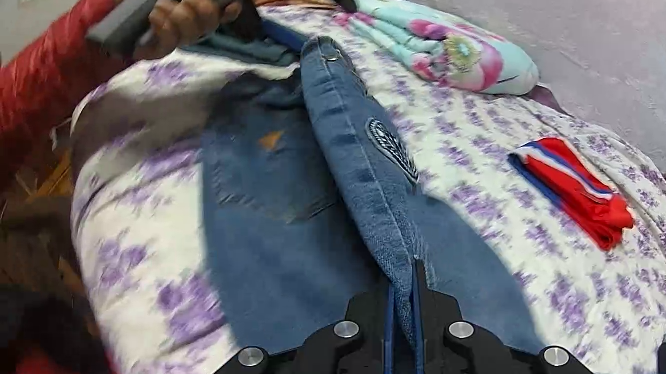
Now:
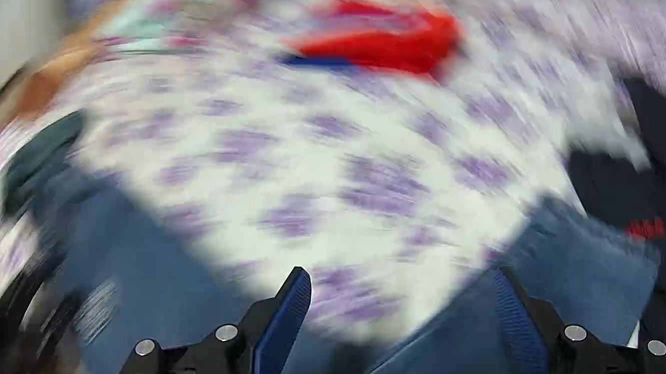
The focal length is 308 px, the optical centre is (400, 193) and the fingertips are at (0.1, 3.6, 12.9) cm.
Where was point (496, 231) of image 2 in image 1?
[616, 372]
